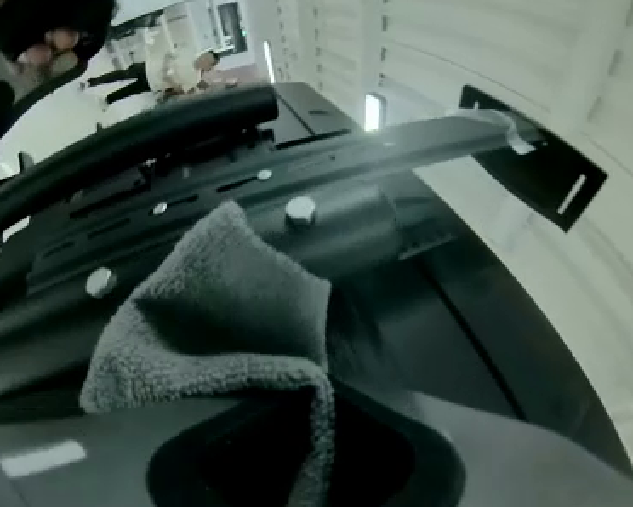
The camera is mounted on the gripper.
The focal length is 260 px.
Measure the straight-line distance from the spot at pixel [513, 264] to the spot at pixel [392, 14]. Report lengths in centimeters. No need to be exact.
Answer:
209 centimeters.
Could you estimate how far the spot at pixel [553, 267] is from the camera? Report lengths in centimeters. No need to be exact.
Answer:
120 centimeters.
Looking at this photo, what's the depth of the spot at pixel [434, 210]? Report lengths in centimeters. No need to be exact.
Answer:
33 centimeters.
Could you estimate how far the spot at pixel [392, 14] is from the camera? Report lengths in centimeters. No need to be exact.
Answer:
152 centimeters.
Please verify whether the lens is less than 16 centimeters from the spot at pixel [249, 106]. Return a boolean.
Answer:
False
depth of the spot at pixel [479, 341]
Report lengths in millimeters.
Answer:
208 millimeters.
